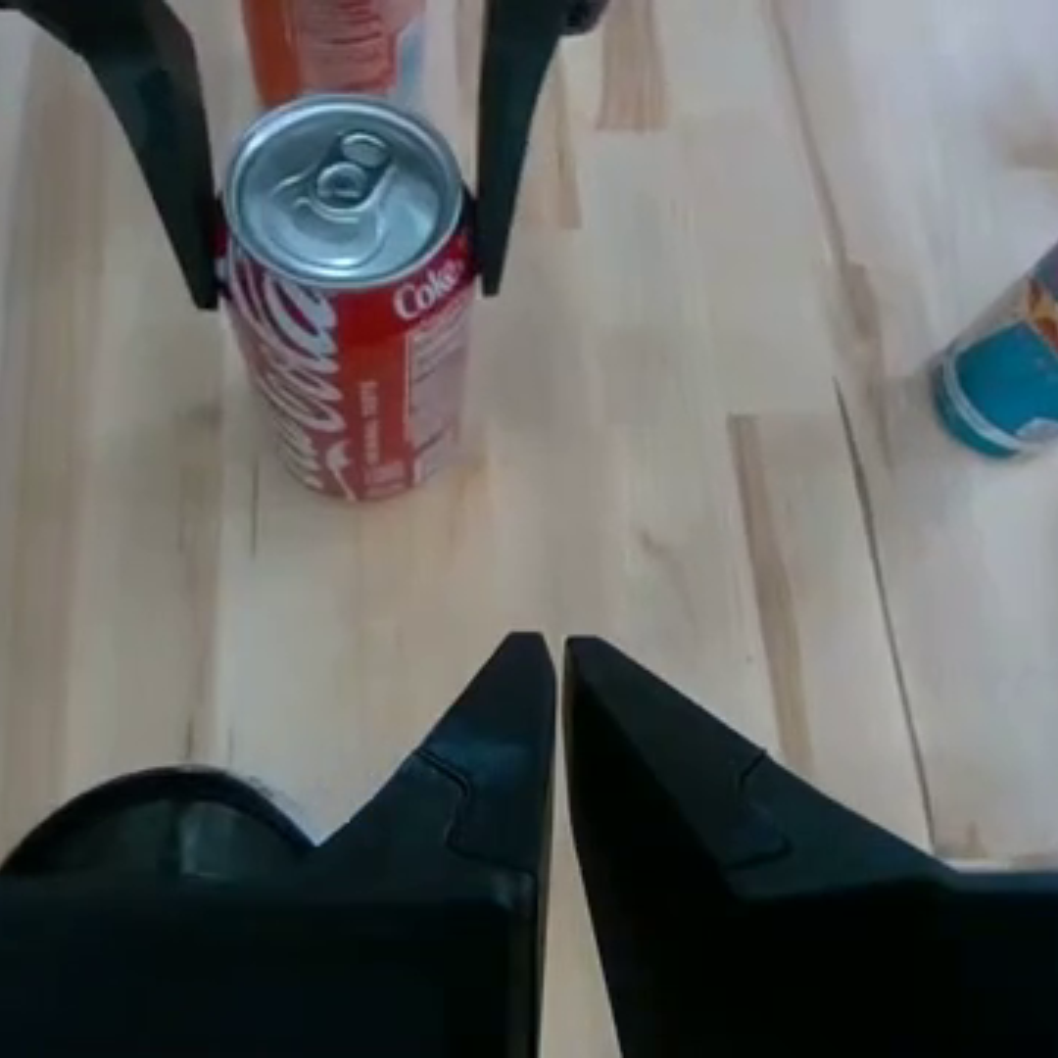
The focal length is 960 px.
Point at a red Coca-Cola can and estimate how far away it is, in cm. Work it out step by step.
Position in the image: (351, 280)
Opposite edges: (227, 296), (474, 296)
Size in the image = 474 - 227 = 247 px
Real size ≈ 5.8 cm
Distance from the camera = focal length * real size / size in the image = 960 * 5.8 / 247 = 22.5 cm
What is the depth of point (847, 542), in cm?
33.0
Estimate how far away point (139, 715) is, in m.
0.289
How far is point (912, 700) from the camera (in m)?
0.313
